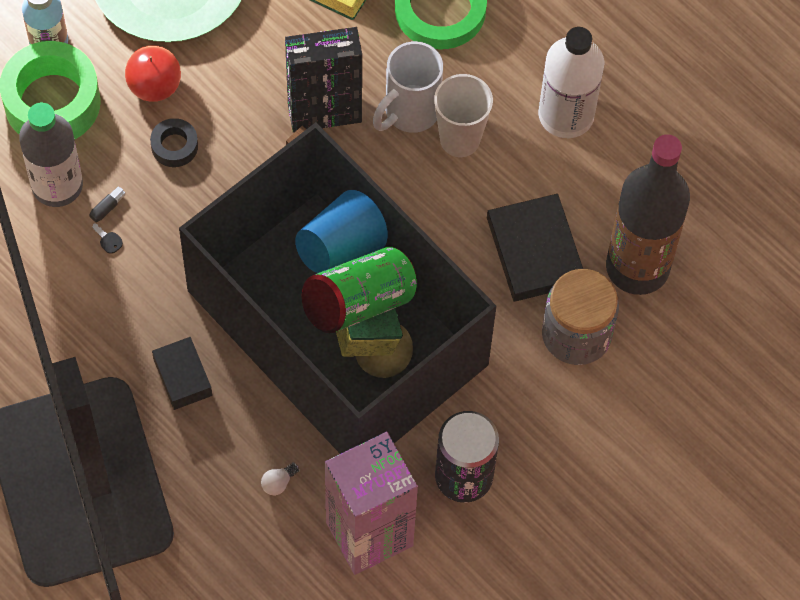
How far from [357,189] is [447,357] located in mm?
233

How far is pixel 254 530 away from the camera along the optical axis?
2851 mm

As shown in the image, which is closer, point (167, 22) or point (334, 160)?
point (334, 160)

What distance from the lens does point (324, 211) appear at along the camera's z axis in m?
2.854

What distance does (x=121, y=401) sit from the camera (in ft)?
9.515

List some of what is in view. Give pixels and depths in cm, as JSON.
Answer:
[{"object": "box", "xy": [324, 78], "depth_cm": 294.7}, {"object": "monitor", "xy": [50, 476], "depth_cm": 286.2}]

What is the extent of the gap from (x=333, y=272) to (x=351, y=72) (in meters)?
0.302

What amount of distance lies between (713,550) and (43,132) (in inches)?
34.86

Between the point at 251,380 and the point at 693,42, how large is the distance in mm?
694

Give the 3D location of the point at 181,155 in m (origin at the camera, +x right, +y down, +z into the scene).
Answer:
(-0.258, -0.171, 3.019)

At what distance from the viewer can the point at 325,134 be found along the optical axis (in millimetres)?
2864

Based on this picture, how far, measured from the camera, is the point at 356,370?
2.929 metres

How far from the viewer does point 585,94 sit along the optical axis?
9.726 ft

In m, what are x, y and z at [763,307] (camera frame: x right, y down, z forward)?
(0.423, 0.009, 2.974)

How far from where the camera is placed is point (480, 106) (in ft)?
9.879

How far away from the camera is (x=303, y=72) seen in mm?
2925

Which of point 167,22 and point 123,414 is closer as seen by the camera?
point 123,414
